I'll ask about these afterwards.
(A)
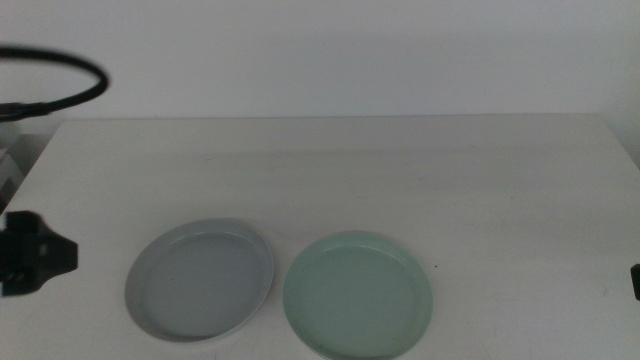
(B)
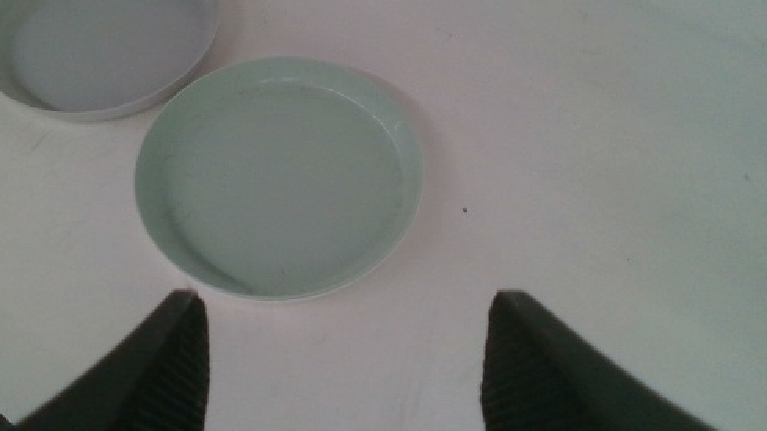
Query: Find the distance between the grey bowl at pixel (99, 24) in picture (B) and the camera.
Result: The grey bowl at pixel (99, 24) in picture (B) appears at a camera distance of 55.9 centimetres.
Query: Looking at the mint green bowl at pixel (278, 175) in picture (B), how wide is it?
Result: The span of the mint green bowl at pixel (278, 175) in picture (B) from edge to edge is 18.2 centimetres.
